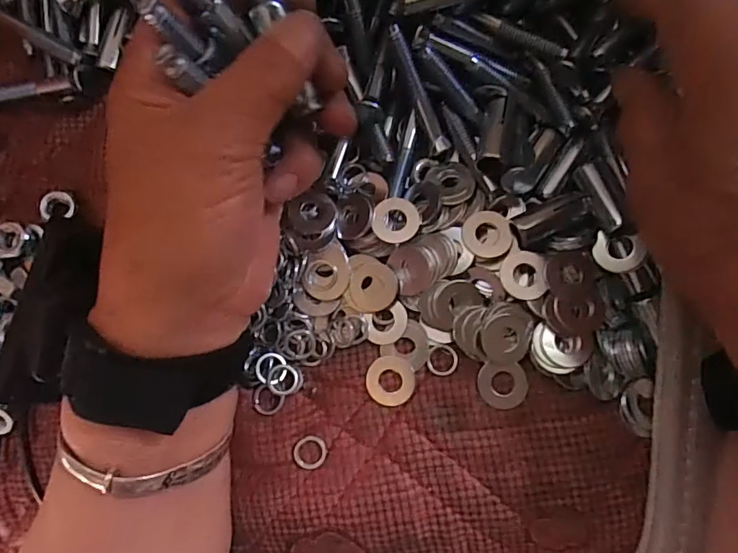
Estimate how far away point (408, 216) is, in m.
0.222
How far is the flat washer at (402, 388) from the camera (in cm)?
22.1
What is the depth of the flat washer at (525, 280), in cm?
21.5
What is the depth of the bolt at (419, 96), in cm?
22.5
